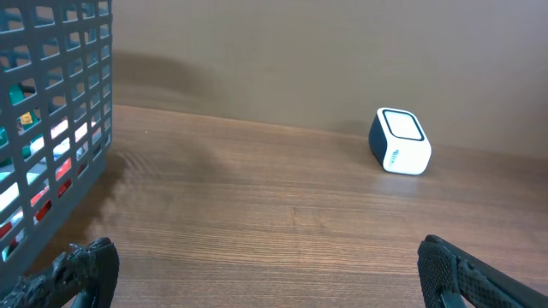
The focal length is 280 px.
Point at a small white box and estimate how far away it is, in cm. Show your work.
Location: (398, 140)
Edge pixels: (369, 137), (430, 144)
Size in the image = √((430 - 369)² + (144 - 137)²) = 61 px
True size ≈ 11.4 cm
Distance from the camera = focal length · true size / size in the image = 280 · 11.4 / 61 = 52.3 cm
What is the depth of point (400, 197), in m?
0.459
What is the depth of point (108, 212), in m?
0.330
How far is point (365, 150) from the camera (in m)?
0.593
